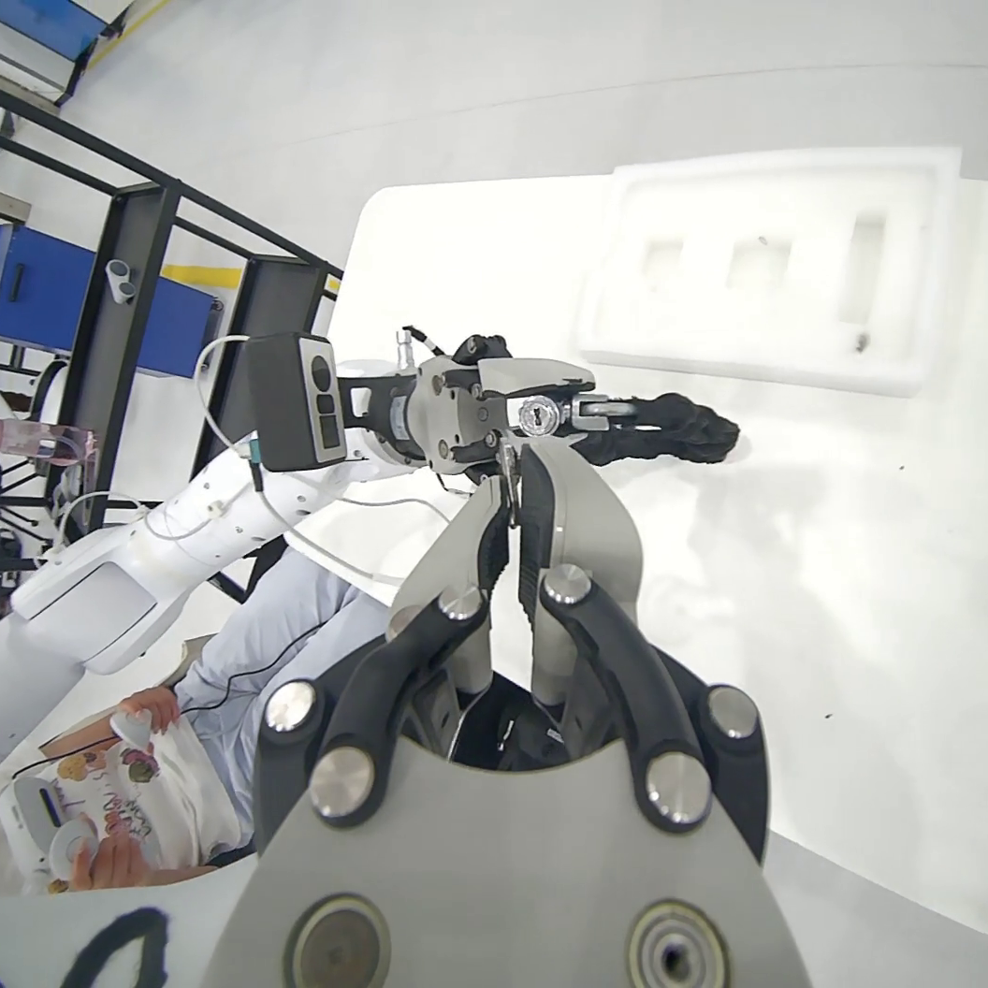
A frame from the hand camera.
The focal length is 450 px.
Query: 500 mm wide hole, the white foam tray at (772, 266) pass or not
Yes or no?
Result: yes
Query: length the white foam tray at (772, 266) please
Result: Probably 30.4 cm.
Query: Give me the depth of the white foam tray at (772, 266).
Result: Close to 39.8 cm.
